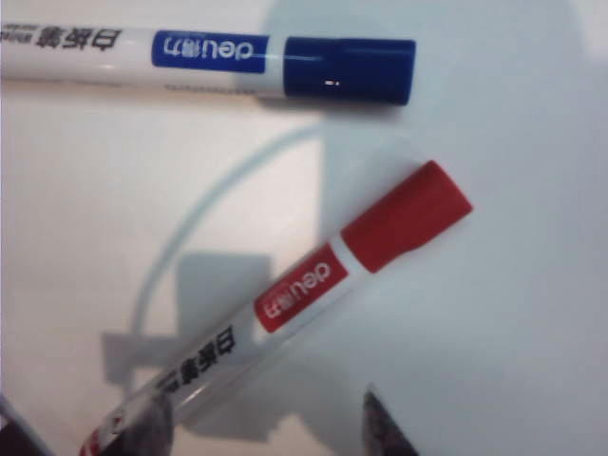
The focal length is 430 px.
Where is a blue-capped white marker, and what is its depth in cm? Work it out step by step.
Location: (262, 66)
Endpoints: (206, 91), (208, 33)
Size in the image = sqrt((208 - 206)^2 + (91 - 33)^2) = 58 px
True size: about 1.4 cm
Distance = focal length * true size / size in the image = 430 * 1.4 / 58 = 10.4 cm
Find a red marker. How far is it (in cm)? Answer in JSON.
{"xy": [427, 201], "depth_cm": 10.8}
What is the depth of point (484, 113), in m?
0.115
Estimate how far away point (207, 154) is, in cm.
12.6
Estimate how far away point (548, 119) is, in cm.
11.4
